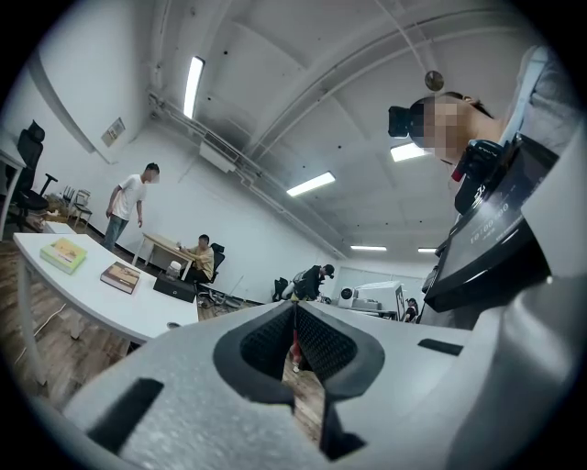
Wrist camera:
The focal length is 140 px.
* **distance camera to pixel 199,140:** 282.9 cm
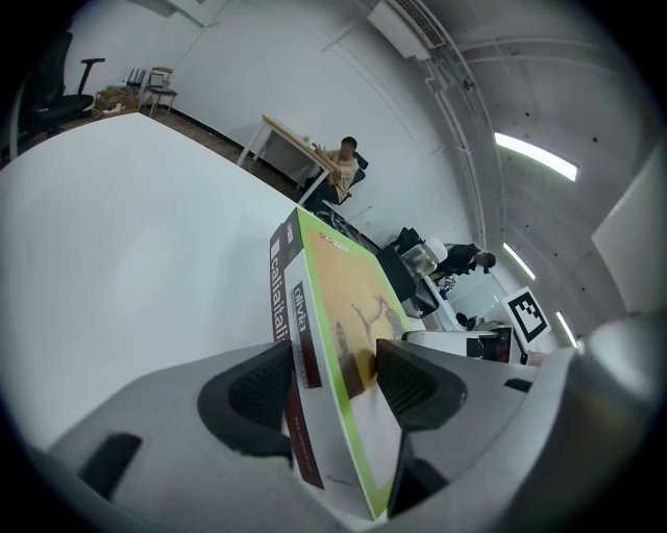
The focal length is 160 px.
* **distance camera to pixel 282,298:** 13.1 cm
